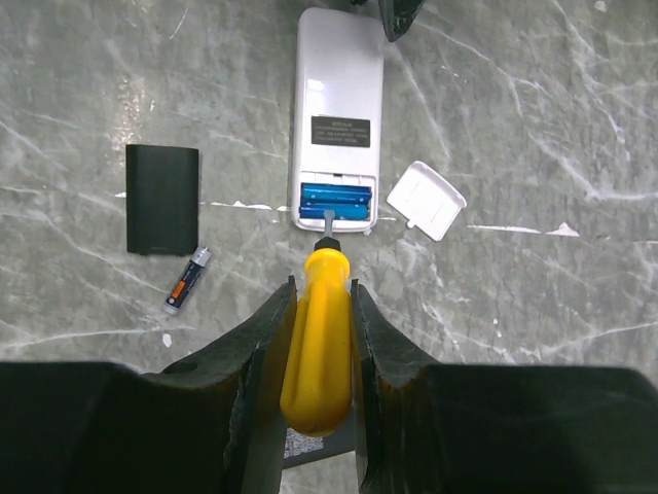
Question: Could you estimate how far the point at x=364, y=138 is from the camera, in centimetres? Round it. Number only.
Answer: 25

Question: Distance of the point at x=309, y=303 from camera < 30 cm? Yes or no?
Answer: yes

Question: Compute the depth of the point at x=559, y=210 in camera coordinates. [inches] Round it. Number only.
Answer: 12

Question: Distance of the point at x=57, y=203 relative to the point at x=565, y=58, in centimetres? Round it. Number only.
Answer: 36

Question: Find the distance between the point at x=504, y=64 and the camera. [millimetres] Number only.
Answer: 292

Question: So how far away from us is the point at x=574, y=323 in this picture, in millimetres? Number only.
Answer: 317

